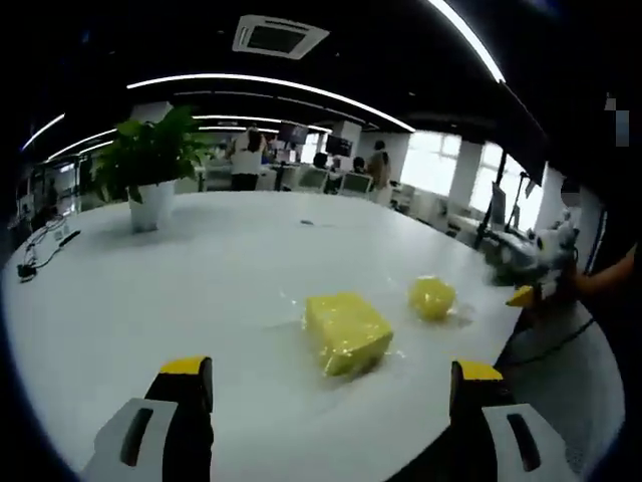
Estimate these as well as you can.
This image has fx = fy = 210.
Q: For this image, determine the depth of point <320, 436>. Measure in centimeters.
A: ~13.3 cm
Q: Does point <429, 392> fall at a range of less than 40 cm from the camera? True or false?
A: True
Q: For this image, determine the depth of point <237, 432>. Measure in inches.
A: ~4.7 in
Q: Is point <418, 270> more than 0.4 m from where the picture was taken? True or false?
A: True
